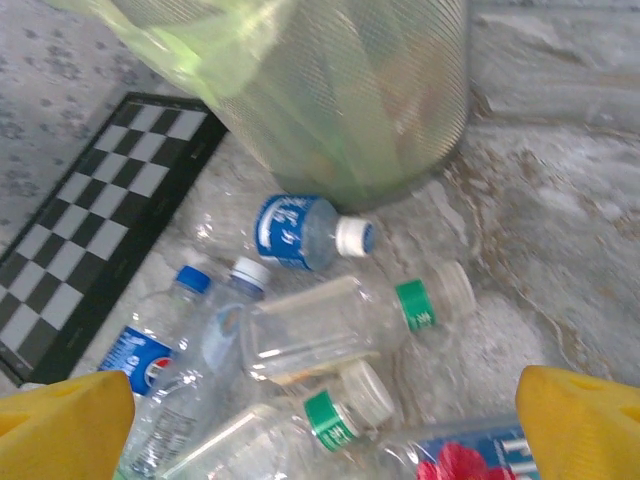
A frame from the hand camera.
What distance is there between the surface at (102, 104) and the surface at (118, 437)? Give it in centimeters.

65.0

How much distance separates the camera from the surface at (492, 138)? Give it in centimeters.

34.8

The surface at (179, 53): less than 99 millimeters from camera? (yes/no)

no

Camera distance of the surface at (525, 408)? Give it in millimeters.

90

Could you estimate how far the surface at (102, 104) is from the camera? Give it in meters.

0.607

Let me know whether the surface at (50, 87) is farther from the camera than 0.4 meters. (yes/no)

yes

